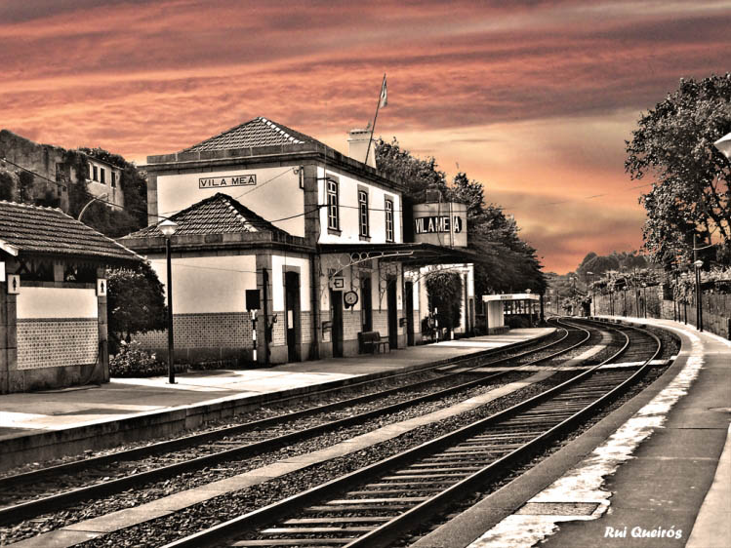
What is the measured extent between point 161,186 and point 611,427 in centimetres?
2235

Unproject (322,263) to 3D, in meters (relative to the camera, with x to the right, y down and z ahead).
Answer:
(-1.45, -0.35, 31.64)

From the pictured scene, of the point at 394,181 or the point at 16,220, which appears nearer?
the point at 16,220

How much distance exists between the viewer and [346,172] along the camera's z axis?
34.3m

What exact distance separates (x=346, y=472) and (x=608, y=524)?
435 cm

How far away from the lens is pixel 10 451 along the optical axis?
12.4 meters

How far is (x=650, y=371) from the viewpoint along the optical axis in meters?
27.5

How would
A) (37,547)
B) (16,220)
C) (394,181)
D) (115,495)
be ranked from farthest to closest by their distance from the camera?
(394,181) → (16,220) → (115,495) → (37,547)

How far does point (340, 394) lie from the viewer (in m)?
21.8

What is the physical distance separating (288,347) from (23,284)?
37.8 ft

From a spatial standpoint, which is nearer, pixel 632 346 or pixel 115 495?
pixel 115 495

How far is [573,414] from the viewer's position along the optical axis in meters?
16.0

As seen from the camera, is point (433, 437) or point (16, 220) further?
point (16, 220)

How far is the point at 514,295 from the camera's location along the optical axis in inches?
2488

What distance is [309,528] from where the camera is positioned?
824 cm

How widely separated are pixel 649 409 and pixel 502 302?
165ft

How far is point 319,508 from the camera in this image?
903 cm

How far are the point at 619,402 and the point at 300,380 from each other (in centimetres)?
783

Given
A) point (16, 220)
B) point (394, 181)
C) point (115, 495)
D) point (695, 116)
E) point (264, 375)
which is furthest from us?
point (695, 116)

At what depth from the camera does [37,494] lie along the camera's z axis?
33.8 ft

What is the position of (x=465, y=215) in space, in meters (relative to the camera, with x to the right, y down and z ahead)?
(4.60, -2.73, 43.25)

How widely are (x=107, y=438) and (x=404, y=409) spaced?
630 centimetres

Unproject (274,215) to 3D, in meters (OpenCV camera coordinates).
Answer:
(-3.07, -2.00, 31.69)
